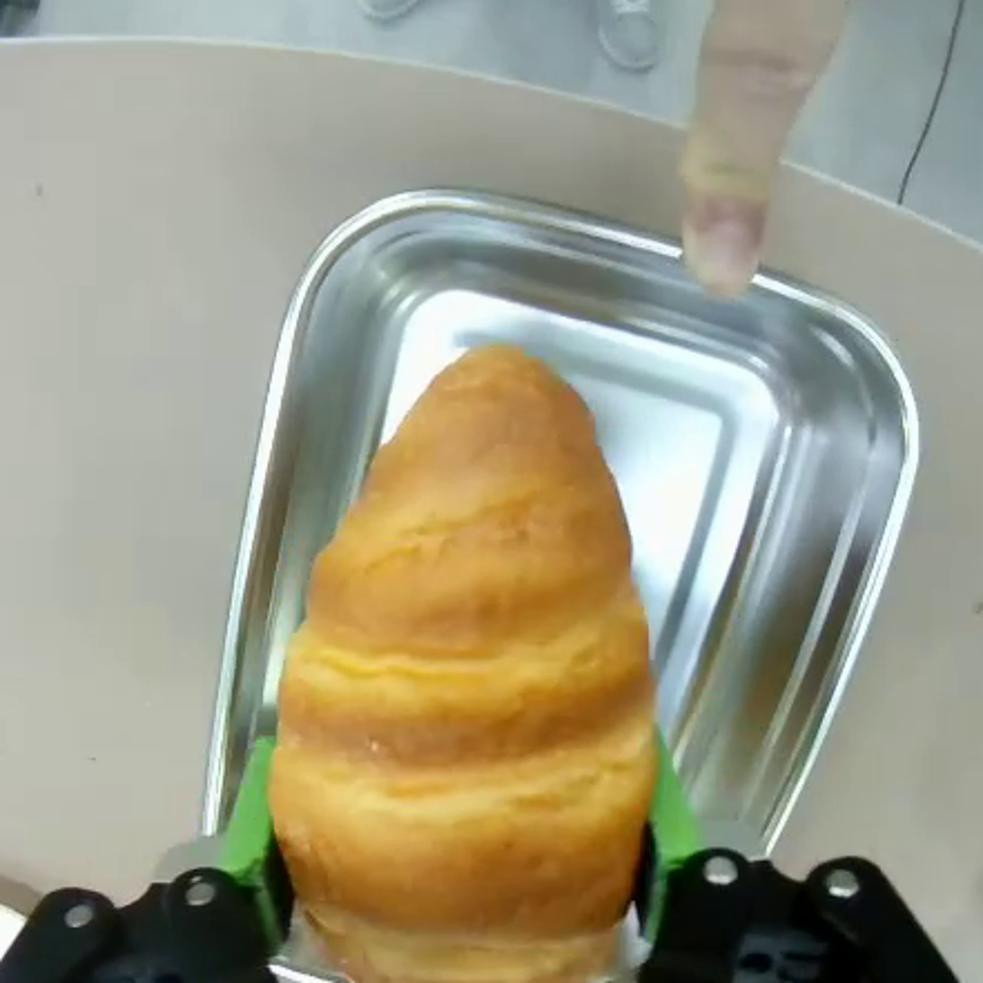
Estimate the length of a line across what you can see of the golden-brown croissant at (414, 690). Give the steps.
Real size: about 5.5 cm
Edges: (281, 678), (654, 712)
Size in pixels = sqrt((654 - 281)^2 + (712 - 678)^2) = 375 px
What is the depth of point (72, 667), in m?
0.235
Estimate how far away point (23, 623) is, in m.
0.233
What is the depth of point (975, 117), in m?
0.873
